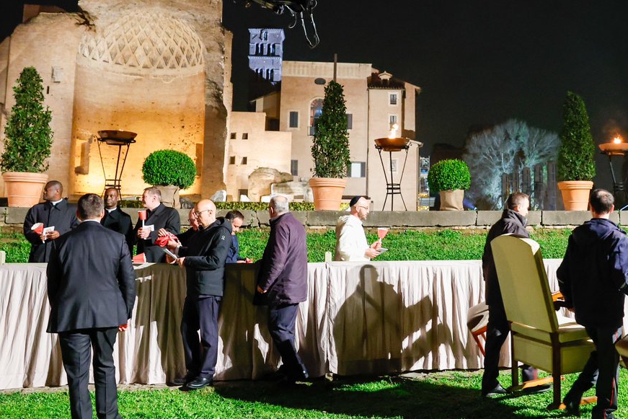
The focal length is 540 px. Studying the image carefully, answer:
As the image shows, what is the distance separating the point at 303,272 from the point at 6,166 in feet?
38.5

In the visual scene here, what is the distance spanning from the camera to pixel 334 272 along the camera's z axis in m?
5.02

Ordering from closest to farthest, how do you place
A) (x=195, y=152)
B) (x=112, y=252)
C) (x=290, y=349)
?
(x=112, y=252) → (x=290, y=349) → (x=195, y=152)

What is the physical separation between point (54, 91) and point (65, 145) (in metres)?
2.14

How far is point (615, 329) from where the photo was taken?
355cm

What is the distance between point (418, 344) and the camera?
508 centimetres

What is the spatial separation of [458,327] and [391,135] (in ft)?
32.3

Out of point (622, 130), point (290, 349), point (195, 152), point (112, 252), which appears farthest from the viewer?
point (622, 130)

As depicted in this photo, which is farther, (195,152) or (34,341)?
(195,152)

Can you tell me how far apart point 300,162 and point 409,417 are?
30.8m

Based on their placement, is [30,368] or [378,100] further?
[378,100]

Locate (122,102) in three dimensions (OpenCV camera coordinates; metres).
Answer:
(-8.14, -4.62, 23.68)

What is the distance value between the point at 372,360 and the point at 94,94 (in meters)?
21.6

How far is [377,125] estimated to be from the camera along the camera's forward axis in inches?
1340

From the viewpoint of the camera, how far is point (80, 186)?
23018mm

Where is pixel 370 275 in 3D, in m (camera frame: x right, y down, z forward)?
(0.53, 0.61, 5.04)

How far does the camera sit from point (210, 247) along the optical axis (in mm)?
4780

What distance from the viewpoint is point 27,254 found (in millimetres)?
8954

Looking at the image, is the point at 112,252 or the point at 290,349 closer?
the point at 112,252

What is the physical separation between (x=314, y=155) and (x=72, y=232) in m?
11.0

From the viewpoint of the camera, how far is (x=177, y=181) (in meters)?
13.9

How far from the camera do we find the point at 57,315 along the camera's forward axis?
3.55 m

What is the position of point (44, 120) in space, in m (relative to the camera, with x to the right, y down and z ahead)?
(-6.77, -2.27, 14.13)
